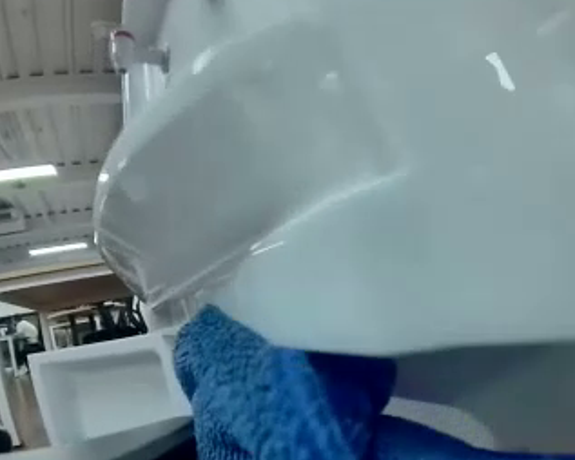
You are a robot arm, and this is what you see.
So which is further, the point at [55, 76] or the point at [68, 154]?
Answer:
The point at [68, 154] sits farther back.
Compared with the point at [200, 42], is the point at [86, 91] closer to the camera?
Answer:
No.
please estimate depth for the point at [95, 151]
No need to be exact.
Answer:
About 3.3 metres.
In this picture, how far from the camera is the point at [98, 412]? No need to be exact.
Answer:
Around 0.3 metres.
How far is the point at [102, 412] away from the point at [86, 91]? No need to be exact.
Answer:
The distance is about 3.1 metres.
